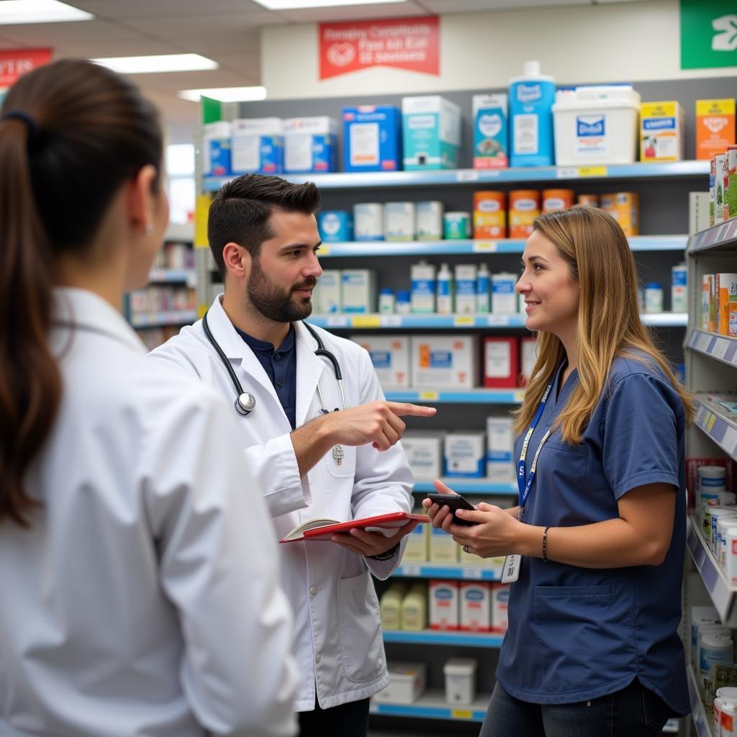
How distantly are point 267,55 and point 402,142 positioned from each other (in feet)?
6.98

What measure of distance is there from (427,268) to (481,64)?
6.84 feet

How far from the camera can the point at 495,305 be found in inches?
170

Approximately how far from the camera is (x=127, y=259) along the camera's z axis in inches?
44.7

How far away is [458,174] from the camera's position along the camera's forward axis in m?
4.24

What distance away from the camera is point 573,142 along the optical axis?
415 cm

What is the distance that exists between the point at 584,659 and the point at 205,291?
311cm

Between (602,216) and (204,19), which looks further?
(204,19)

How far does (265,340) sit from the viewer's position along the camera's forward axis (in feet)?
7.82

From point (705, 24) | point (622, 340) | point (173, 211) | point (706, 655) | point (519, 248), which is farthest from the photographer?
point (173, 211)

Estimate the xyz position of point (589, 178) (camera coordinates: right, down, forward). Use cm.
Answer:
(108, -92, 439)

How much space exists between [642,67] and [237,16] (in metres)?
2.61

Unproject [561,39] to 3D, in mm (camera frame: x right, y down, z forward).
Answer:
(1217, -2074, 5684)

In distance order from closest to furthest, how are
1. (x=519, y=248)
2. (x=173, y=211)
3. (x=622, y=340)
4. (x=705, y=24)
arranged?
(x=622, y=340), (x=519, y=248), (x=705, y=24), (x=173, y=211)

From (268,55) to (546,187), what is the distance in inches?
101

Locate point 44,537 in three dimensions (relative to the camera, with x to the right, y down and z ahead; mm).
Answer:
(-364, 190, 1015)

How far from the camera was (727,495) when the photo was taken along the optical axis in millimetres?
2656

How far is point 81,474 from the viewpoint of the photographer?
0.99 metres

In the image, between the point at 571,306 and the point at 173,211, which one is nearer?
the point at 571,306

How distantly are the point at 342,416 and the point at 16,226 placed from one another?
112 centimetres

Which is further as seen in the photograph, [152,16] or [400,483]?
[152,16]

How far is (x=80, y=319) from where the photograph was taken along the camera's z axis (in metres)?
1.04

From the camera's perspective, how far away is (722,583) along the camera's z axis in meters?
1.96
